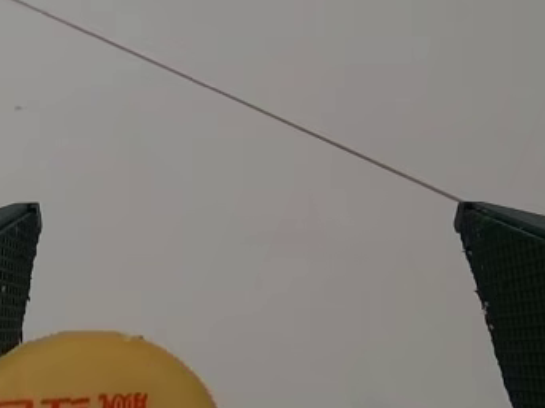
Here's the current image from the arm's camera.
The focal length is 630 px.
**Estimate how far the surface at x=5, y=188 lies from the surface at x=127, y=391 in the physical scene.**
26.4 cm

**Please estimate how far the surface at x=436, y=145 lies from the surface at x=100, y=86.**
18.7 cm

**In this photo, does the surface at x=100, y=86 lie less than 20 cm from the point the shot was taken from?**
no

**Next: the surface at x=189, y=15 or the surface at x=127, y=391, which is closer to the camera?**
the surface at x=127, y=391

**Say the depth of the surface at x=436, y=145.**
32.8 cm

